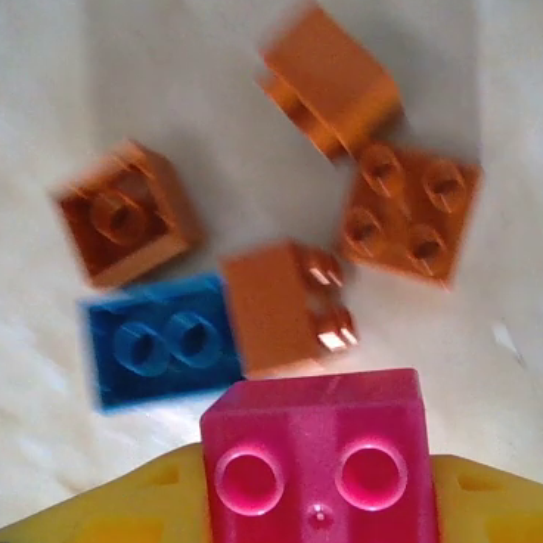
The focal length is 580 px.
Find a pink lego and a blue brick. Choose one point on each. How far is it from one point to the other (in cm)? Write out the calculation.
Pink lego: at (322, 502), depth: about 7.6 cm
Blue brick: at (161, 335), depth: about 16.1 cm
Offset across the image: about 4.4 cm
Depth offset = 16.1 - 7.6 = 8.5 cm
Total distance = sqrt(offset across the image^2 + depth offset^2) = sqrt(4.4^2 + 8.5^2) = 9.6 cm
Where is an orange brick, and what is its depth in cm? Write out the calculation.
Position in the image: (289, 317)
Opposite edges: (273, 243), (302, 362)
Apparent size = sqrt((302 - 273)^2 + (362 - 243)^2) = 122 px
Physical size: about 3.0 cm
Distance = focal length * physical size / apparent size = 580 * 3.0 / 122 = 14.3 cm
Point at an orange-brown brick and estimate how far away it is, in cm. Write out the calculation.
Position in the image: (129, 214)
Opposite edges: (72, 239), (180, 185)
Apparent size = sqrt((180 - 72)^2 + (239 - 185)^2) = 121 px
Physical size: about 3.4 cm
Distance = focal length * physical size / apparent size = 580 * 3.4 / 121 = 16.3 cm
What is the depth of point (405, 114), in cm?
16.7
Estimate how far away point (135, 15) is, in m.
0.192
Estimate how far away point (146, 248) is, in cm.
16.0
